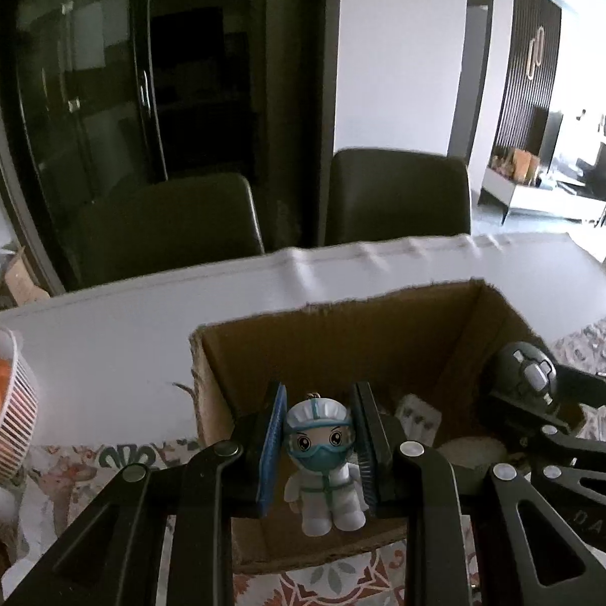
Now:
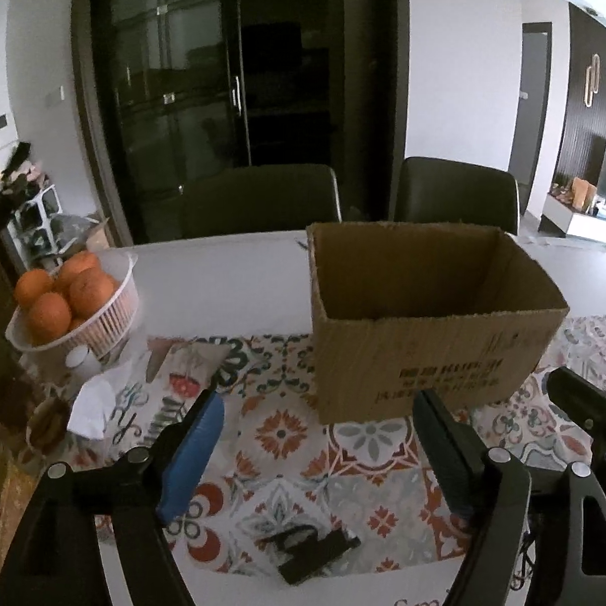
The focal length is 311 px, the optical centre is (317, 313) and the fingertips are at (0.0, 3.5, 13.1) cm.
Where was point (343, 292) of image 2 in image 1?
[262, 388]
